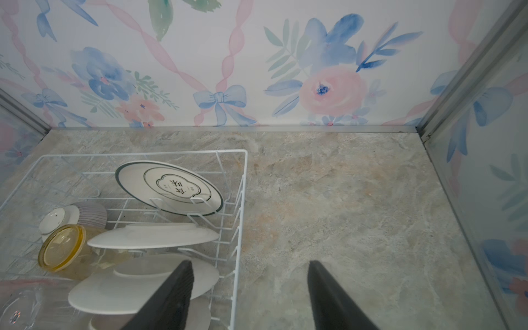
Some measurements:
How far are the gripper fingertips from the top plate near <165, 186>? I need it in centimetres. Round it. Tell me briefly.

Looks like 28cm.

What's the lateral misalignment of the glossy plate near <116, 291> relative to the jaws? I need it in centimetres. Round it. Tell me briefly.

About 14cm to the left, I think.

Tell me the distance from the camera to the glossy plate near <116, 291>. I need it in centimetres. Round it. Answer in a sentence.

The camera is 20cm from the glossy plate near <116, 291>.

Looking at the wrist camera feed, what's the up/down separation between the glossy plate near <116, 291> and the gripper's pointing line? I need it in centimetres. Round it. Answer in a sentence.

Offset is 12cm down.

